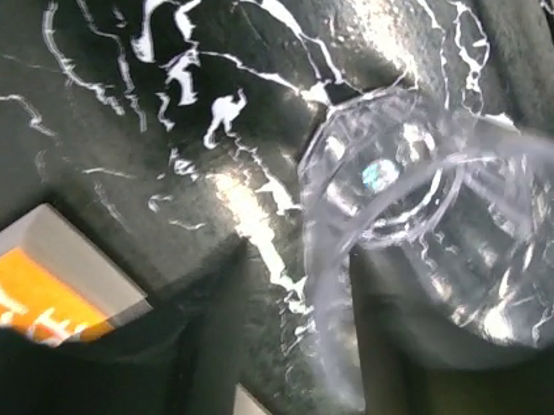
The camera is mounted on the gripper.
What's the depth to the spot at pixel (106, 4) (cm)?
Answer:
16.4 centimeters
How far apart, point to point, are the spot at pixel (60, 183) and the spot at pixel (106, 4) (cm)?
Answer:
6.6 centimeters
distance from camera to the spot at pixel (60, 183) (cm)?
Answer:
18.8 centimeters
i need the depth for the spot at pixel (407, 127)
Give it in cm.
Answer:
19.3 centimeters
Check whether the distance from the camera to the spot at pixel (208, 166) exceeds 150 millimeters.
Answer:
yes
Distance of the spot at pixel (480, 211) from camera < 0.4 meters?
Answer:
yes
